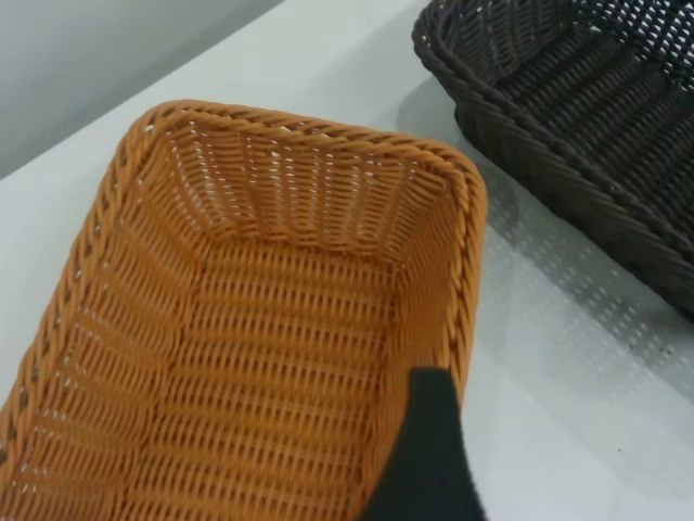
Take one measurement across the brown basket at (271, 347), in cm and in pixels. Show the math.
True size ≈ 20.1 cm
Opposite edges: (46, 310), (474, 310)
Apparent size = 474 - 46 = 428 px
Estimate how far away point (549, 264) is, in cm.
41.1
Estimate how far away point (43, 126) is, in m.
0.497
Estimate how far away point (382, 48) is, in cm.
48.7
